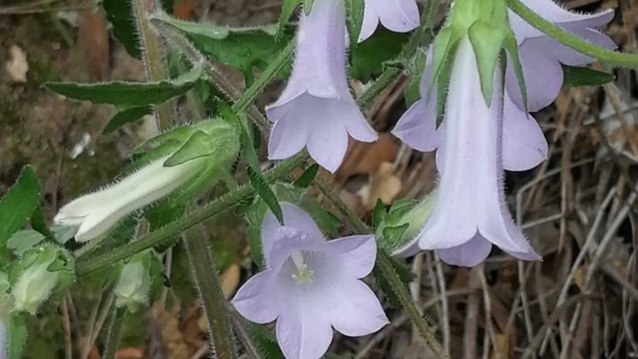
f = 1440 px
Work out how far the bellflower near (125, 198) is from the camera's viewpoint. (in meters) 0.283
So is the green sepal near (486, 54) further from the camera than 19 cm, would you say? yes
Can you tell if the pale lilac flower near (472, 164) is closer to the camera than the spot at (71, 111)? yes
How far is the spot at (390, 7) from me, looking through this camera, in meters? 0.306
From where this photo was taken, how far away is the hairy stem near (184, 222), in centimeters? 30.0
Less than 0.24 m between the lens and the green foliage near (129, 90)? no
